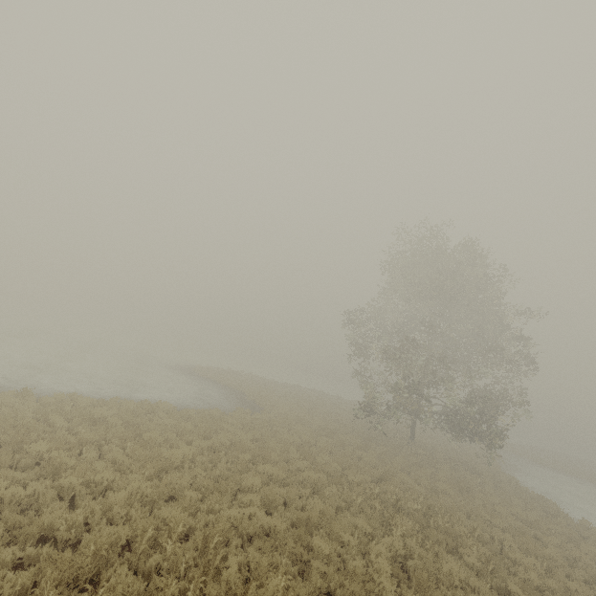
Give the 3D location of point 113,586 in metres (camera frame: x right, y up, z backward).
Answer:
(-3.39, -5.32, -5.67)

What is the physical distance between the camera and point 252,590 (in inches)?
242

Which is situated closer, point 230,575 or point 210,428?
point 230,575

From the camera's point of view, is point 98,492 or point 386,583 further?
point 98,492

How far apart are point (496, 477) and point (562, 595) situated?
604 inches

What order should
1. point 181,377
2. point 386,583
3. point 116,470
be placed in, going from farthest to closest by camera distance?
point 181,377 > point 116,470 > point 386,583

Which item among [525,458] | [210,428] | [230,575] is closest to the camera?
[230,575]

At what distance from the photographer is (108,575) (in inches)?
230

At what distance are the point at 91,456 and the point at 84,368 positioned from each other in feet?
50.2

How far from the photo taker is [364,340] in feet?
90.8

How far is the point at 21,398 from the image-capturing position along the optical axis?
12301 mm

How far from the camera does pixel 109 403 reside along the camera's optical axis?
47.8ft

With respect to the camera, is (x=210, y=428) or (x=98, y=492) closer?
(x=98, y=492)

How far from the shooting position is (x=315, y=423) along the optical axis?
72.2 ft

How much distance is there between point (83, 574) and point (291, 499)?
635 centimetres

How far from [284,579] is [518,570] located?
877 centimetres

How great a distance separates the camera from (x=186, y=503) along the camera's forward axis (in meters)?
8.51

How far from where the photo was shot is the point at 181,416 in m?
16.2
